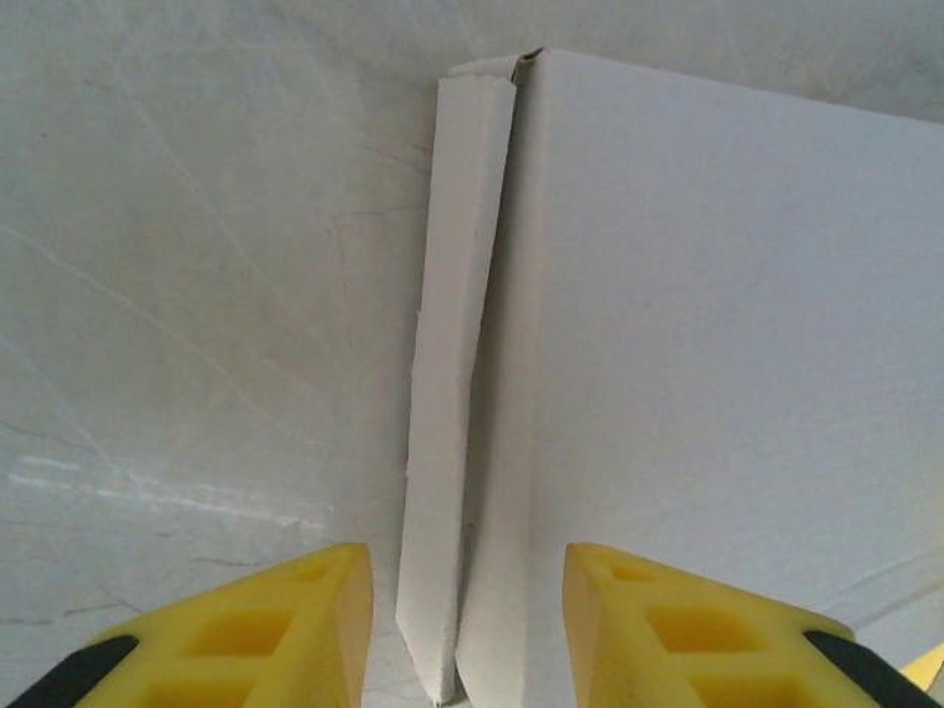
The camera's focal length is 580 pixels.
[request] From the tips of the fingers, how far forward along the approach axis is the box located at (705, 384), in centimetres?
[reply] Approx. 4.3 centimetres
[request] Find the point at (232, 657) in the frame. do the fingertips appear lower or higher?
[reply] Higher
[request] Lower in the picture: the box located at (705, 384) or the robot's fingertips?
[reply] The robot's fingertips
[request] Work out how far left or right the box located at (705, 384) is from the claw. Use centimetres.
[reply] Right 5.2 centimetres
